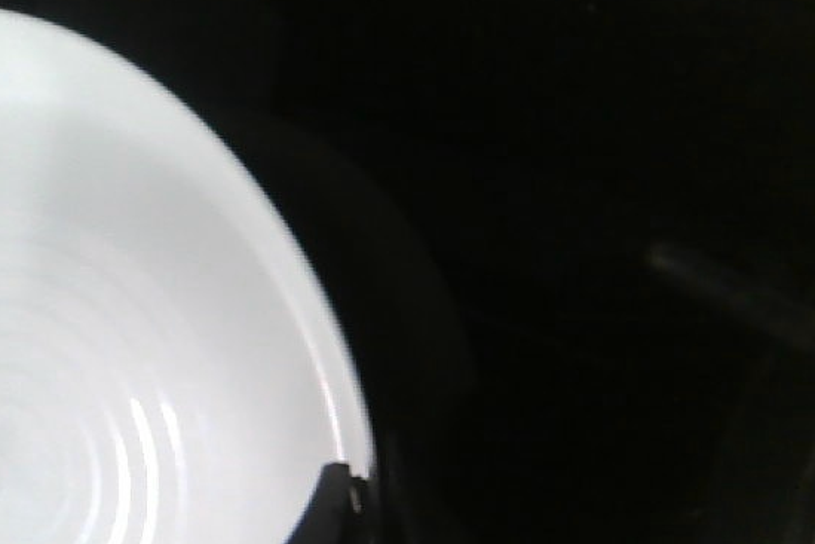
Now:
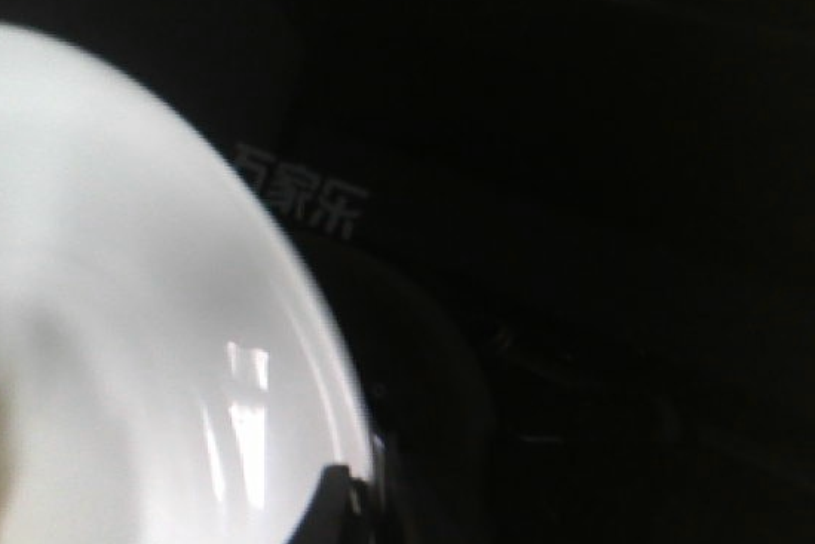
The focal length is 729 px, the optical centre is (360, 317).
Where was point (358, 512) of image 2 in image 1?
on the gripper
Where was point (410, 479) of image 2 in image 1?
on the gripper
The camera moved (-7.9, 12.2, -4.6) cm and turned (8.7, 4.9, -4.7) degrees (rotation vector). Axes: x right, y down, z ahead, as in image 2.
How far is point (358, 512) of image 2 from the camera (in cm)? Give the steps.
Match in image 1: it moves with the camera, so can't triangulate
Depth by eye ≈ 9.2 cm
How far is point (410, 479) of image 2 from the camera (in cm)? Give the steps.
Match in image 1: it moves with the camera, so can't triangulate
Depth by eye ≈ 9.2 cm
